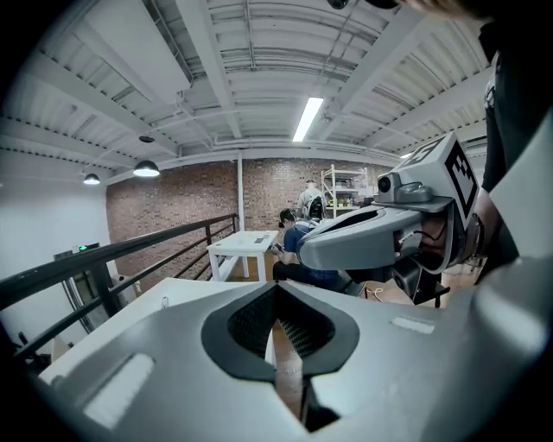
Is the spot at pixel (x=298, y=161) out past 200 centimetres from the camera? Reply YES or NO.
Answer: YES
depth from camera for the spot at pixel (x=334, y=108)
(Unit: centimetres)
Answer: 176.6 centimetres
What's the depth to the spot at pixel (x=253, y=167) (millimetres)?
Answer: 3233 millimetres
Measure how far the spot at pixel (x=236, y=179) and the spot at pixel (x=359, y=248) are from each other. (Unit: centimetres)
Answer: 350.8 centimetres
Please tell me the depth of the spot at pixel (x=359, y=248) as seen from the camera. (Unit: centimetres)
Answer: 8.7 centimetres
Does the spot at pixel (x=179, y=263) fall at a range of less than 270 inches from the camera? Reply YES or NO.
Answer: YES
